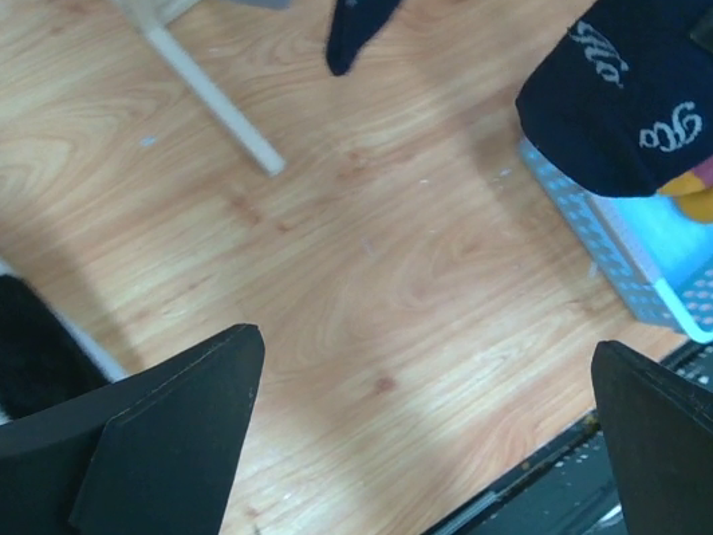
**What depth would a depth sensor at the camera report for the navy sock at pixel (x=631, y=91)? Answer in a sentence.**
The navy sock at pixel (x=631, y=91) sits about 20.4 cm away.

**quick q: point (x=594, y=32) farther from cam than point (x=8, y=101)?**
No

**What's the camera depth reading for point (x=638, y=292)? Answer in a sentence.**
Point (x=638, y=292) sits about 43.1 cm away.

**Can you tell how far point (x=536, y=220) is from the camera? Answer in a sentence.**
It's about 47.2 cm away.

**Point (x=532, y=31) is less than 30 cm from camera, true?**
No

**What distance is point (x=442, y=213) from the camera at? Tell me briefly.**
Roughly 46.1 cm from the viewpoint.

